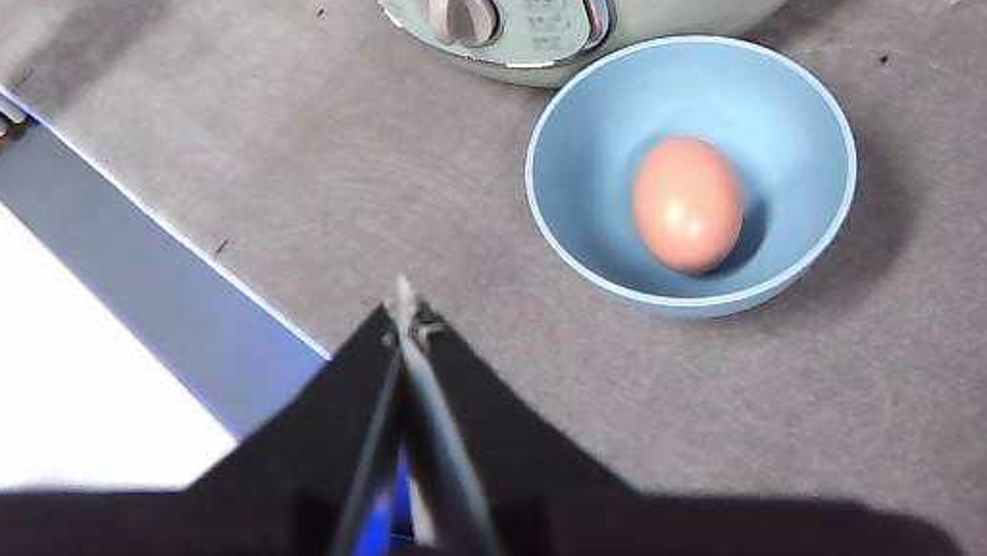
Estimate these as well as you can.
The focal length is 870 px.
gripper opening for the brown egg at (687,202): 4.3 centimeters.
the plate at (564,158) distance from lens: 37.0 centimeters.
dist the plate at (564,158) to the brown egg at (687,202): 5.4 centimeters.
